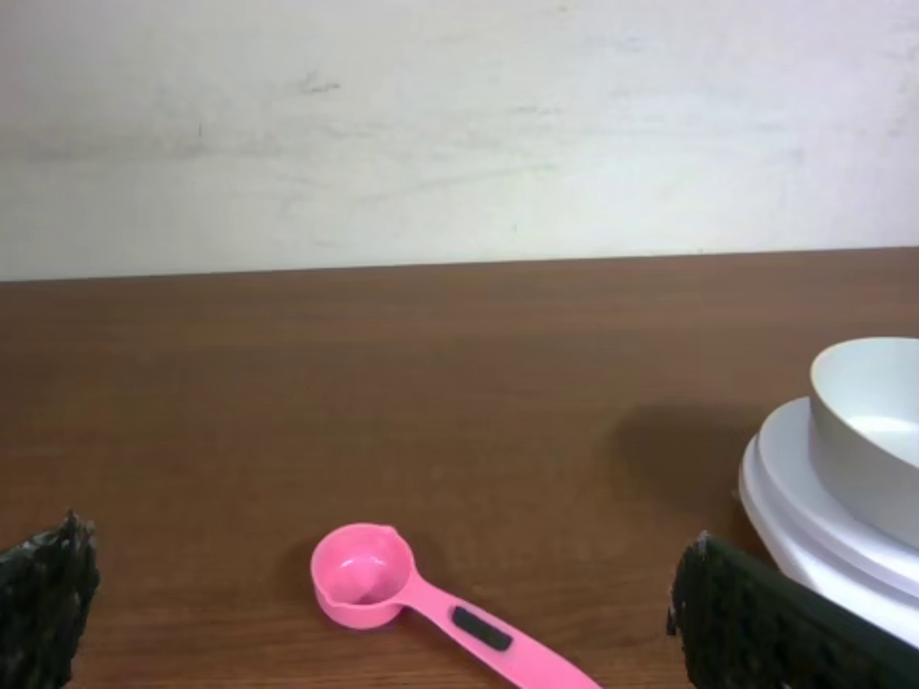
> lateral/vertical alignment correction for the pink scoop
left by 1.1 cm; down by 15.7 cm
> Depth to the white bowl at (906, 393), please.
31.3 cm
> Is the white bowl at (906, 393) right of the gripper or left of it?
right
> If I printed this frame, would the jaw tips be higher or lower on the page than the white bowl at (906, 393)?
lower
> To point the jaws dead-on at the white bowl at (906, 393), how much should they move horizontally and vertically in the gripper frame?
right by 26.0 cm; down by 8.7 cm
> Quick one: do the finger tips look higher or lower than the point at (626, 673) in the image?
higher
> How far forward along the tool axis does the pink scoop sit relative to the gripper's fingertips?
14.2 cm
